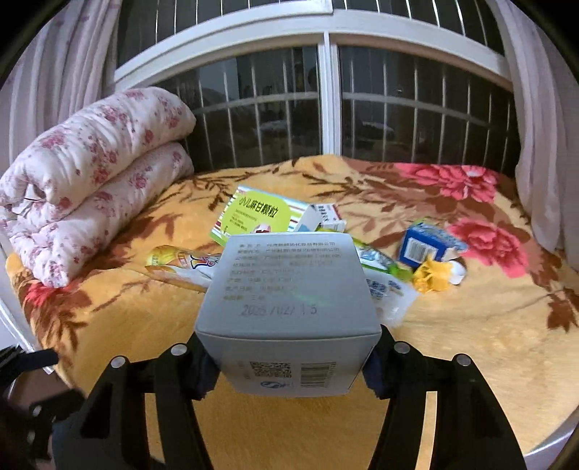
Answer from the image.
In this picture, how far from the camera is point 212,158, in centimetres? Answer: Around 79.9 cm
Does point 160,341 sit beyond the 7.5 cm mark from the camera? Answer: Yes
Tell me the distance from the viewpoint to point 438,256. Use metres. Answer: Around 0.223 m
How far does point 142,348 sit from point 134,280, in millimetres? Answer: Around 130 mm
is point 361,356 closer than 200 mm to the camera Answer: Yes
